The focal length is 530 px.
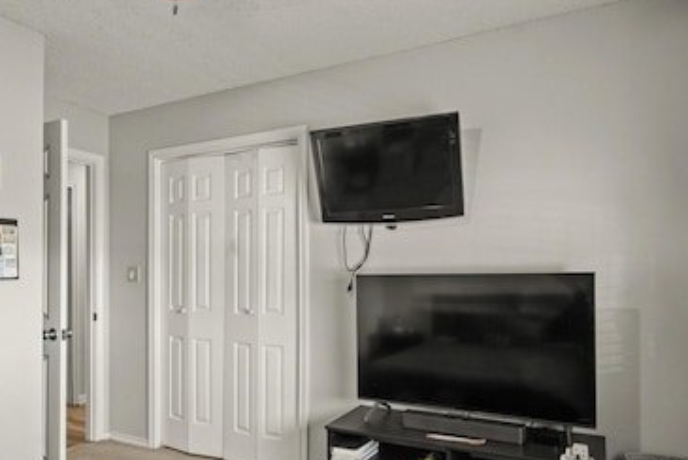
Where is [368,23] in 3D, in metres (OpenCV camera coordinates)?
(0.12, -1.02, 2.79)

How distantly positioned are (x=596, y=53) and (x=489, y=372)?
1595 millimetres

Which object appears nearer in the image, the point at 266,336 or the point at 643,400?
the point at 643,400

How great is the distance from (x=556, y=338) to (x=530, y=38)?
1.49 m

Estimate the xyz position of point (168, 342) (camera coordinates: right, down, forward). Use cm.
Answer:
(-131, 85, 389)

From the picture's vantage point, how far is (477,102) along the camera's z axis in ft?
9.50

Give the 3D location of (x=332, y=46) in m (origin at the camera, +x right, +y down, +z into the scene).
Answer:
(-0.07, -0.99, 3.05)

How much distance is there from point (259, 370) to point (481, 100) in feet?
6.95

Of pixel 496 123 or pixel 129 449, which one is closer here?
pixel 496 123

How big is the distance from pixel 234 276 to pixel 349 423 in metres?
1.38

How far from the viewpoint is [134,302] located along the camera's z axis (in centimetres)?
402

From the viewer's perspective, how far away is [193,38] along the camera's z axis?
2.95 m

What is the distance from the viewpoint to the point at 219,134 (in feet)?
12.2

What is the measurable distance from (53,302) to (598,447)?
2871 mm

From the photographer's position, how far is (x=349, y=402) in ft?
10.1

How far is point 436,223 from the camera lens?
2.94m

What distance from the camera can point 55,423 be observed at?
2.77 m

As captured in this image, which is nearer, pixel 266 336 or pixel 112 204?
pixel 266 336

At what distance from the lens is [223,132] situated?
12.2 feet

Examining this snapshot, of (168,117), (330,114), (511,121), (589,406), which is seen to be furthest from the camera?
(168,117)

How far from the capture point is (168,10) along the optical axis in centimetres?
266

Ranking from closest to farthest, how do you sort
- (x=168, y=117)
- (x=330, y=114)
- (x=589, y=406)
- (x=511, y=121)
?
1. (x=589, y=406)
2. (x=511, y=121)
3. (x=330, y=114)
4. (x=168, y=117)

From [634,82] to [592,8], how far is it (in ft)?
1.36
